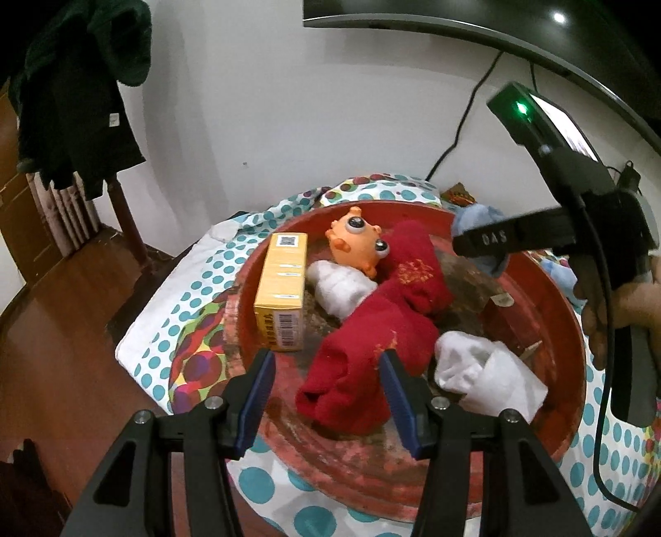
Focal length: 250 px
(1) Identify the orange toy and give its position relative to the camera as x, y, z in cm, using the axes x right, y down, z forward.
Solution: [2.6, -3.4, 20.9]
